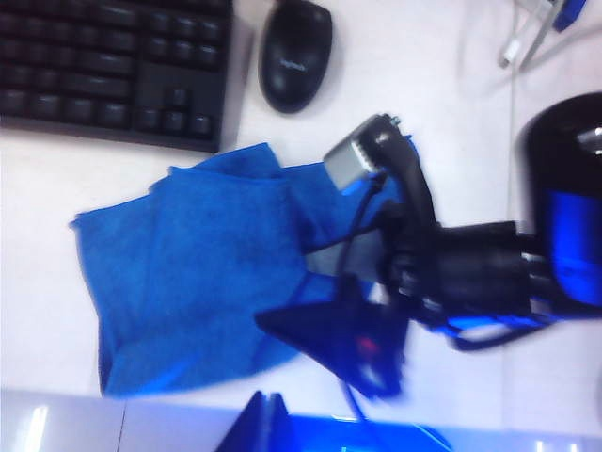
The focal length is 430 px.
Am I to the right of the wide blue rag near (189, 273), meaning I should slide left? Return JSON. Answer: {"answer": true}
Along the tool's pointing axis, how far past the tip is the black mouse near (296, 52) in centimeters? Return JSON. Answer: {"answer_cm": 32.8}
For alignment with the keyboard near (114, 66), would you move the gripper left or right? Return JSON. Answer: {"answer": "left"}
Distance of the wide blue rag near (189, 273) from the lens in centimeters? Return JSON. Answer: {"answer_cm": 32.5}
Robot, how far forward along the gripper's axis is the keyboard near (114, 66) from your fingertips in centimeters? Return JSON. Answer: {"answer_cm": 28.6}
